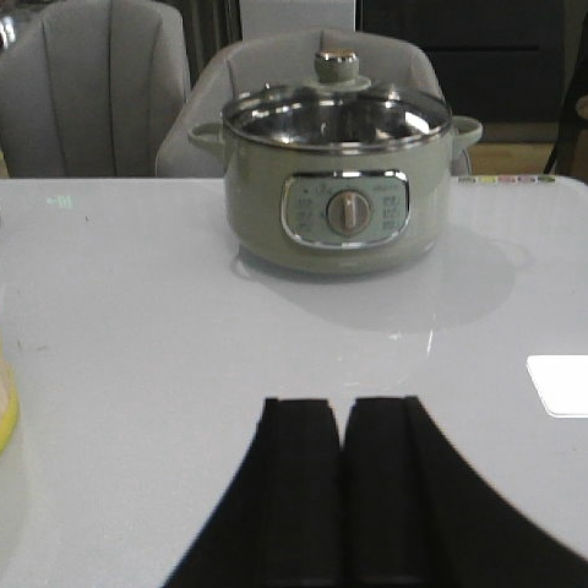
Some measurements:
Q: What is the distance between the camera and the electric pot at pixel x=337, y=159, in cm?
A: 53.4 centimeters
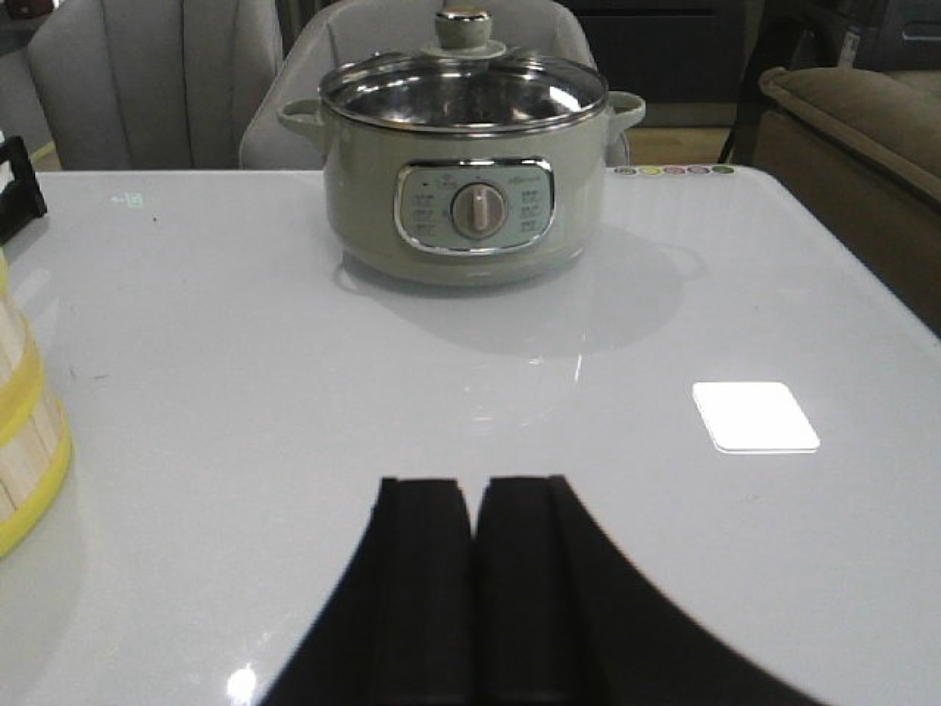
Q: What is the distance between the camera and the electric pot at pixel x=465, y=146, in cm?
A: 51.3 centimeters
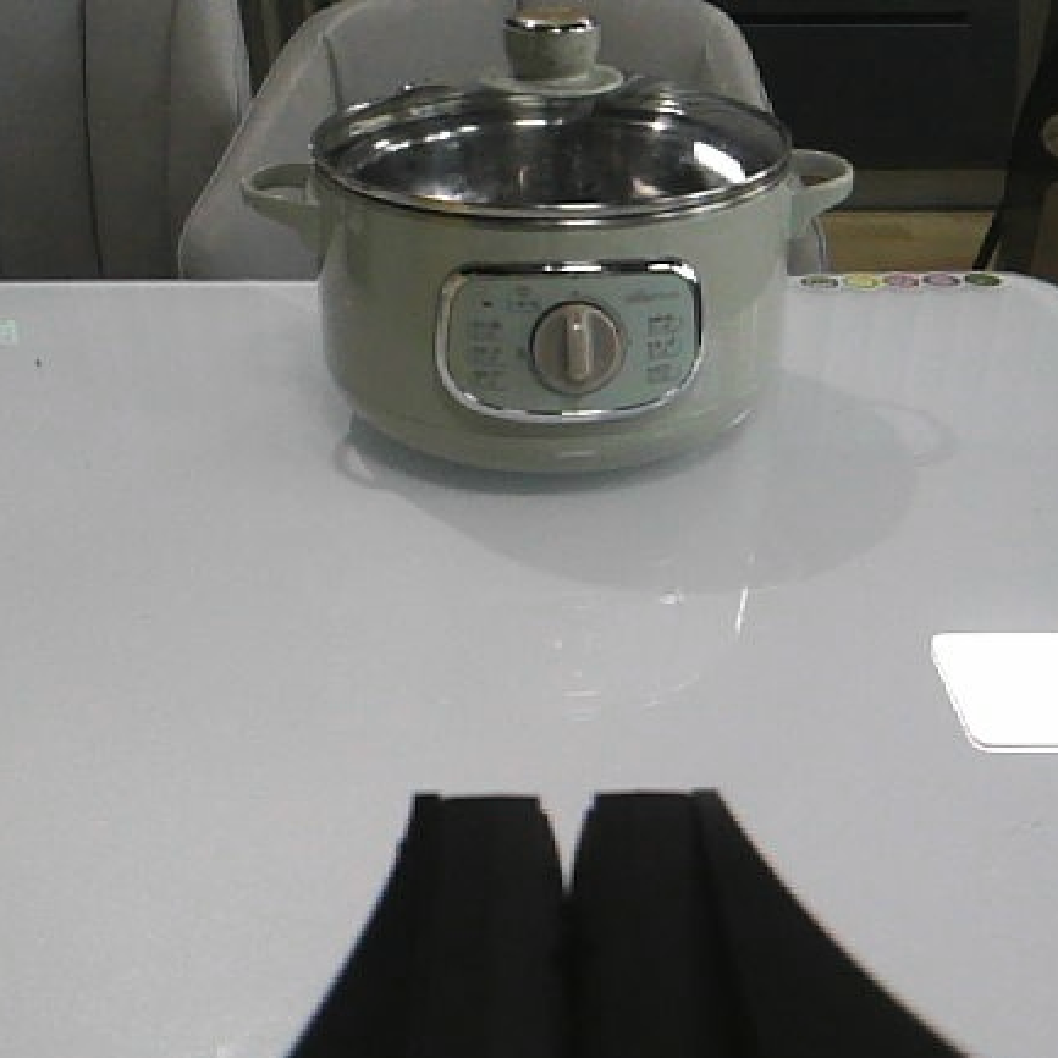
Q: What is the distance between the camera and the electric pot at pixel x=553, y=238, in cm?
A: 51.2 centimeters
